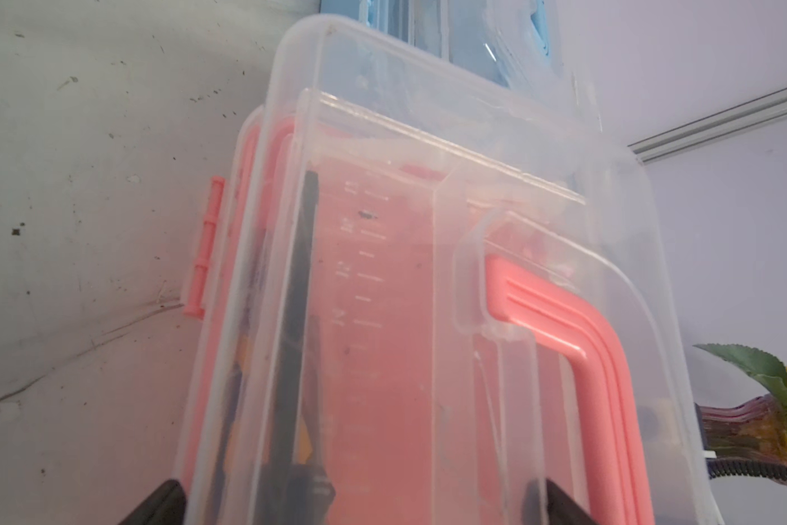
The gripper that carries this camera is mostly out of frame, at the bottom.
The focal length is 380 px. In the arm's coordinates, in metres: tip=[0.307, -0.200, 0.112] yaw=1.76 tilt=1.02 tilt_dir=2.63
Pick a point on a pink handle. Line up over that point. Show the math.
Pink handle: pixel (524, 300)
Going straight down, the gripper lands at: (195, 455)
Offset right in the image: about 0.033 m
Offset up in the image: about 0.049 m
Image right, in the arm's axes = (cos(yaw), sin(yaw)) = (cos(1.76), sin(1.76)) = (-0.188, 0.982)
Image up, in the arm's axes = (-sin(yaw), cos(yaw)) = (-0.982, -0.188)
Move = offset right * image right + offset up * image up = 0.033 * (-0.188, 0.982) + 0.049 * (-0.982, -0.188) = (-0.054, 0.023) m
Goal = tip + move = (0.307, -0.200) + (-0.054, 0.023) = (0.253, -0.177) m
Distance to move = sqrt((-0.054)^2 + 0.023^2) = 0.059 m
Lined up before moving (within 0.02 m)? 0.059 >= 0.02, so no
